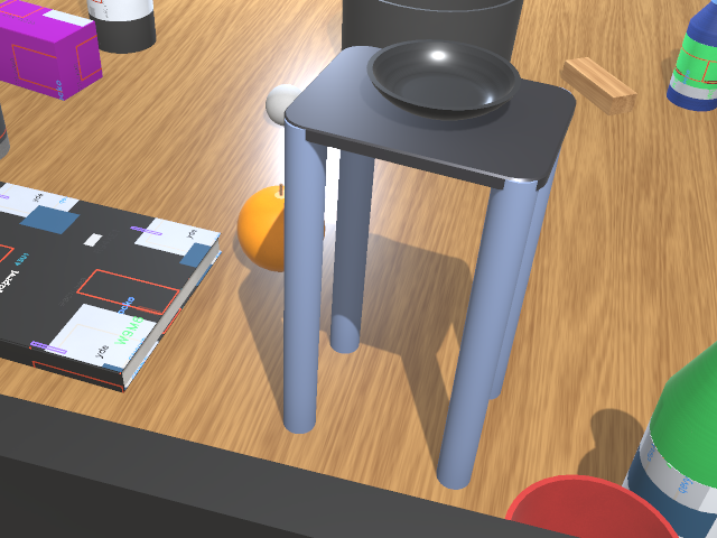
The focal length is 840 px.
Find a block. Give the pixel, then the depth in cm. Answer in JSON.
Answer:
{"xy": [598, 86], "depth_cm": 94.4}

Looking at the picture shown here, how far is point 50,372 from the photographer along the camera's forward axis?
0.597m

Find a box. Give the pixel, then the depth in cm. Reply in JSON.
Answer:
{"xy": [40, 48], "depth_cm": 86.7}

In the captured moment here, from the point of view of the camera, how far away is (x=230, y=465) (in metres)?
0.233

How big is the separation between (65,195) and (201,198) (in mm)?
124

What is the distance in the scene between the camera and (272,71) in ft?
3.208

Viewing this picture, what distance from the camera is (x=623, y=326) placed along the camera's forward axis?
67.2 cm

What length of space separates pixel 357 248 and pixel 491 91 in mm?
160

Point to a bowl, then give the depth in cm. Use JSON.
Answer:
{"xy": [443, 79], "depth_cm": 46.0}

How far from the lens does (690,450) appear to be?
409 mm

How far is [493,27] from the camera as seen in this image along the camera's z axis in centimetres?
87.8

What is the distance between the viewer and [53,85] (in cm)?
89.1

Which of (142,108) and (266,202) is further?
(142,108)

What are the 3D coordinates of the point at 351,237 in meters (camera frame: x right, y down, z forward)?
(-0.005, -0.021, 0.560)

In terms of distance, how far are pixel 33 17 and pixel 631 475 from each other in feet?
2.512

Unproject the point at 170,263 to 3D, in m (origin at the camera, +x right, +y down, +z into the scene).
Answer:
(-0.149, -0.004, 0.666)

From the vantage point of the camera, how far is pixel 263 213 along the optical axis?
0.657 metres

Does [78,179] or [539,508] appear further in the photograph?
[78,179]

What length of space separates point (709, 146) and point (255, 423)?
1.951 ft
